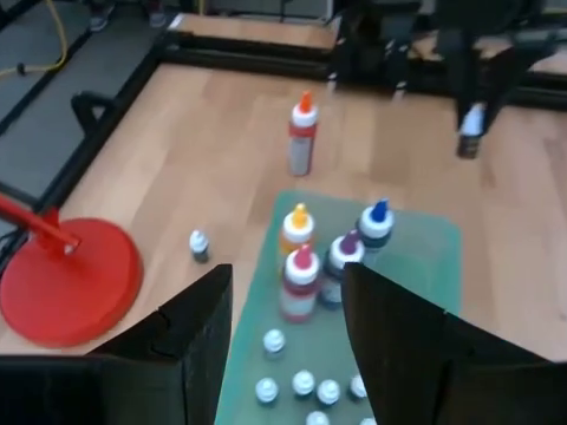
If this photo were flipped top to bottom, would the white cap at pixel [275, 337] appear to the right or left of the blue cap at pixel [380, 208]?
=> Left
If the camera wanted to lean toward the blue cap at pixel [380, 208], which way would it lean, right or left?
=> Right
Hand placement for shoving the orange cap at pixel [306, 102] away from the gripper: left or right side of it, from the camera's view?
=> Left
